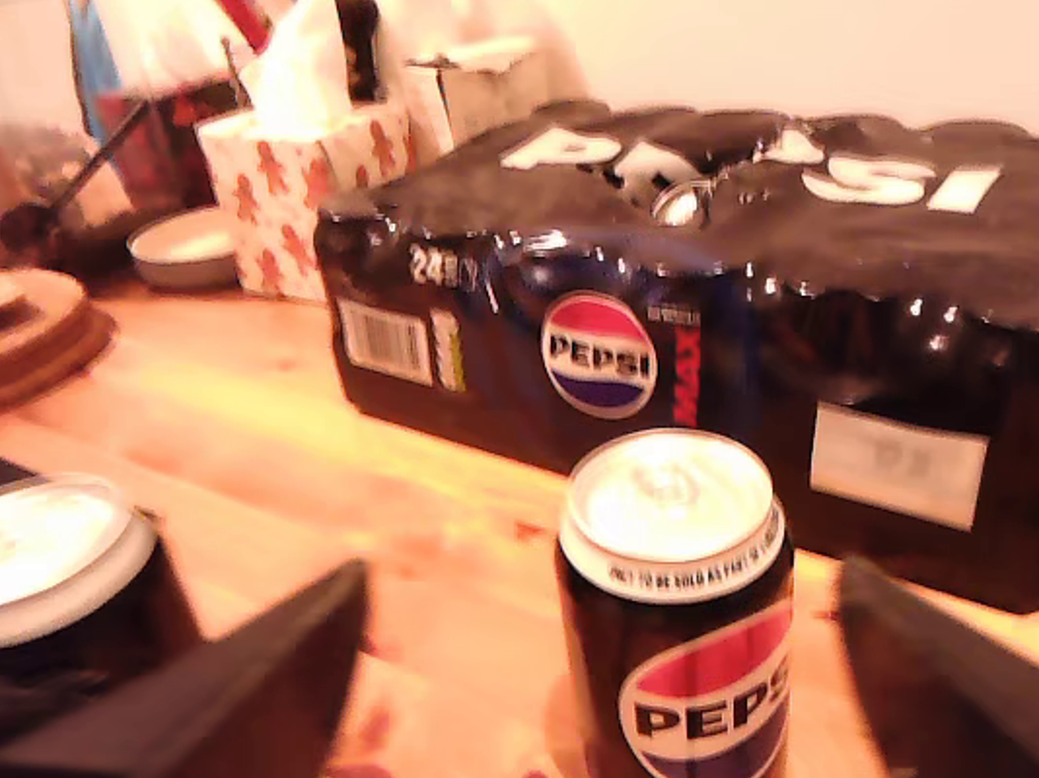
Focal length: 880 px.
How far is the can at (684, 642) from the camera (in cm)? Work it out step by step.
Physical span ≈ 5.7 cm
Endpoints: (567, 642), (787, 642)
Apparent span = 787 - 567 = 220 px
Distance = focal length · physical span / apparent span = 880 · 5.7 / 220 = 22.8 cm
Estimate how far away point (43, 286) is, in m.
0.62
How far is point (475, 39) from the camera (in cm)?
66.5
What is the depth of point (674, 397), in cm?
37.1
